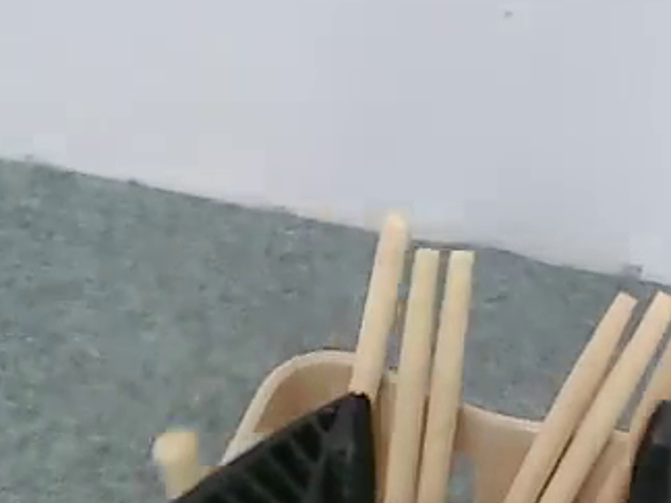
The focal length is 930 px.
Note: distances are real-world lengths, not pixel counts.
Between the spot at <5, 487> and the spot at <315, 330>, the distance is 13.0 cm.
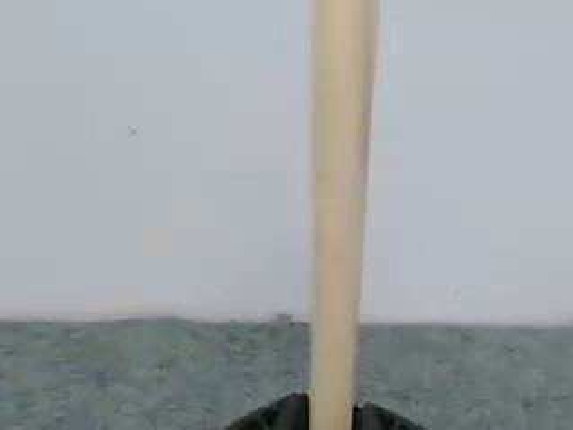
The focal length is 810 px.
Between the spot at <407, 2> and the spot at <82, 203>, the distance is 21.0 cm.
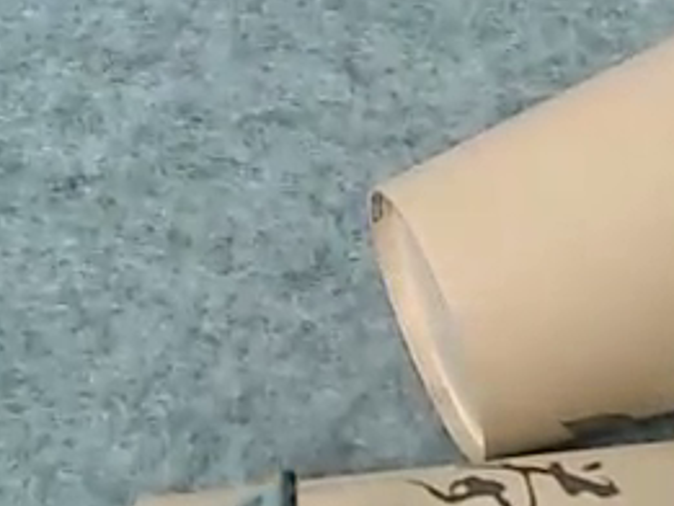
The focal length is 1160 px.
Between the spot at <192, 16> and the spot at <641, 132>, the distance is 11.9 cm.
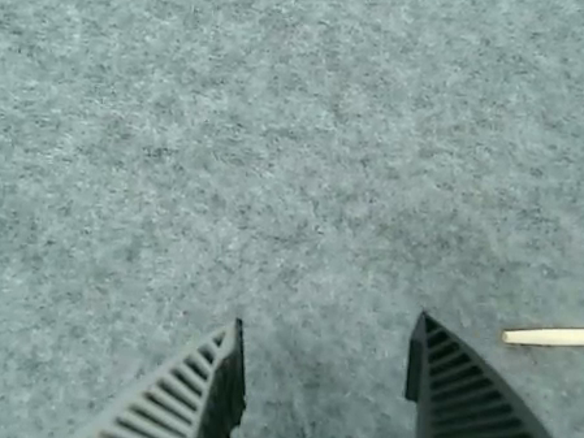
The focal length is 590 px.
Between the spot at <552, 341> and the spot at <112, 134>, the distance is 14.4 cm.
